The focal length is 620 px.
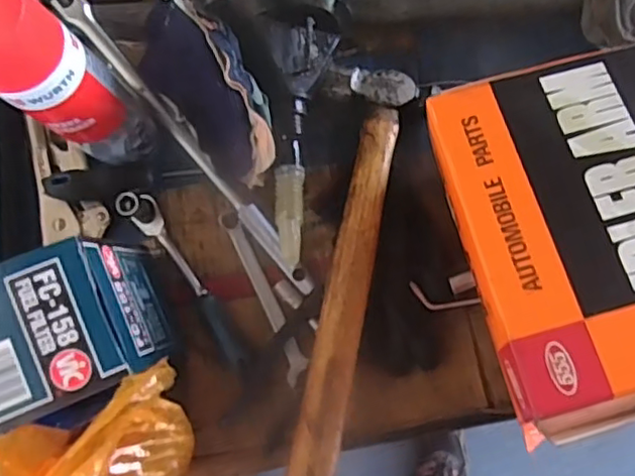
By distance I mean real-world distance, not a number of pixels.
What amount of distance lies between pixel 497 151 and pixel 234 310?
0.279 metres

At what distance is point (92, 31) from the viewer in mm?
587

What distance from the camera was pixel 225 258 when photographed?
0.580m

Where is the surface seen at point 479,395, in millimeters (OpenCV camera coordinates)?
(142, 138, 539)

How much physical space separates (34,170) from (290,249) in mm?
263

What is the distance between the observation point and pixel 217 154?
1.840 feet

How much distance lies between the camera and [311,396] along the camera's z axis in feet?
1.626

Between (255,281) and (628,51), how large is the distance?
361mm

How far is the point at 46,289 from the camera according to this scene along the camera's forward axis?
0.423 metres

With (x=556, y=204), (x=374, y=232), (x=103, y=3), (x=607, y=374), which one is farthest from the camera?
(x=103, y=3)

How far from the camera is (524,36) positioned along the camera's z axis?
23.30 inches

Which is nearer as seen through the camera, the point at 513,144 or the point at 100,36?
the point at 513,144

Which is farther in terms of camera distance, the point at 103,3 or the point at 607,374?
the point at 103,3

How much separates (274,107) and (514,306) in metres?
0.259

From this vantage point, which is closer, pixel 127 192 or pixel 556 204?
pixel 556 204

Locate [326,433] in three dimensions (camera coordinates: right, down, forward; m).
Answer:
(0.008, 0.150, 0.487)

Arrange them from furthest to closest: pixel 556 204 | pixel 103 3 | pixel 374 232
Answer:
pixel 103 3 > pixel 374 232 > pixel 556 204

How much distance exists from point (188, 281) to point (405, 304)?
0.193 meters

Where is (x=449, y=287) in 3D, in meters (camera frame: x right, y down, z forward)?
(0.119, 0.045, 0.550)

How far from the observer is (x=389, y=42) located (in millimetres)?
612

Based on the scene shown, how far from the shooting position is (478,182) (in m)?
0.412

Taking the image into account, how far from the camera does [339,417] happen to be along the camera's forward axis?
0.492 m

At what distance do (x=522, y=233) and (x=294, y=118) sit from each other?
0.746 ft
